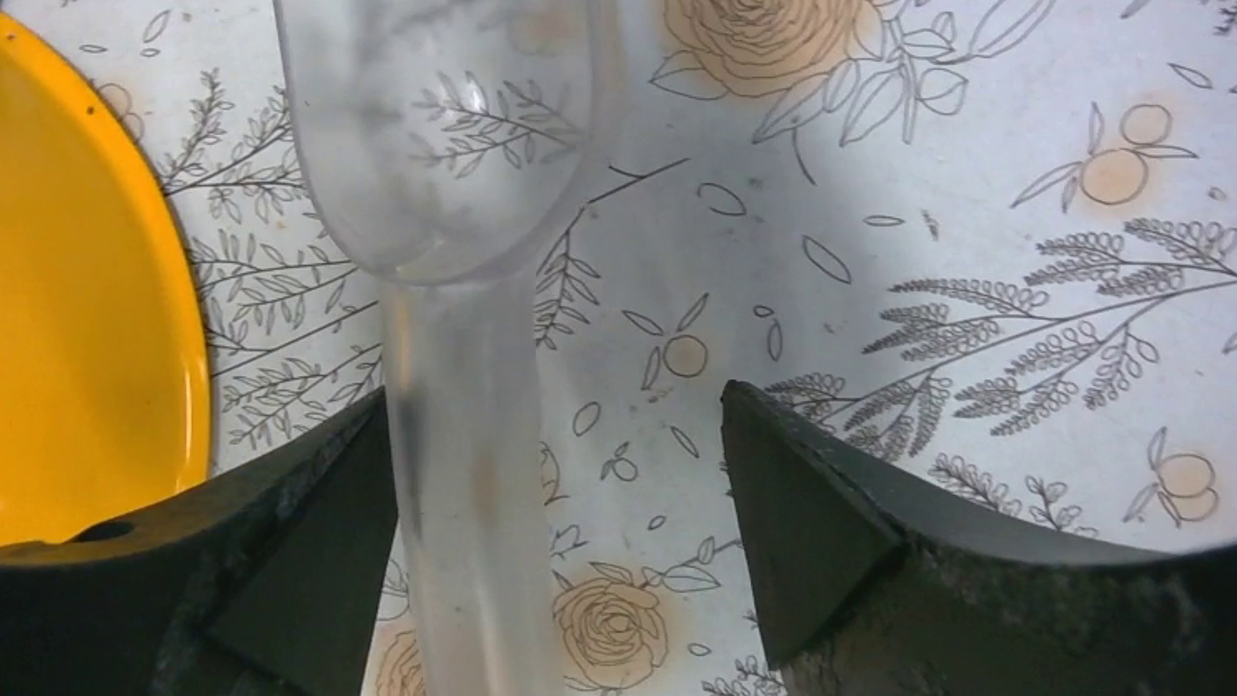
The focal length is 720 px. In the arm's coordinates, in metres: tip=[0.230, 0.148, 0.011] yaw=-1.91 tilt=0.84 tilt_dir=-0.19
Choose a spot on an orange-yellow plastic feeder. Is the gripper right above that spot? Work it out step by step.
Orange-yellow plastic feeder: pixel (35, 380)
Going straight down, the gripper lands at: (573, 395)
Error right in the image ≈ -0.107 m
Error up in the image ≈ 0.006 m
Image right, in the arm's axes = (cos(yaw), sin(yaw)) = (cos(-1.91), sin(-1.91)) = (-0.333, -0.943)
Image up, in the arm's axes = (-sin(yaw), cos(yaw)) = (0.943, -0.333)
Move = error right × image right + error up × image up = -0.107 × (-0.333, -0.943) + 0.006 × (0.943, -0.333) = (0.041, 0.099) m
Target = tip + move = (0.230, 0.148) + (0.041, 0.099) = (0.271, 0.247) m
Length of the move = √(0.041² + 0.099²) = 0.107 m
Lined up (within 0.02 m)? 0.107 ≥ 0.02, so no
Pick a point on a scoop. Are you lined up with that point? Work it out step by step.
Scoop: pixel (447, 24)
Going straight down, the gripper lands at: (573, 395)
Error right in the image ≈ -0.027 m
Error up in the image ≈ 0.082 m
Image right, in the arm's axes = (cos(yaw), sin(yaw)) = (cos(-1.91), sin(-1.91)) = (-0.333, -0.943)
Image up, in the arm's axes = (-sin(yaw), cos(yaw)) = (0.943, -0.333)
Move = error right × image right + error up × image up = -0.027 × (-0.333, -0.943) + 0.082 × (0.943, -0.333) = (0.086, -0.002) m
Target = tip + move = (0.230, 0.148) + (0.086, -0.002) = (0.316, 0.146) m
Length of the move = √(0.086² + (-0.002)²) = 0.086 m
Lined up (within 0.02 m)? 0.086 ≥ 0.02, so no
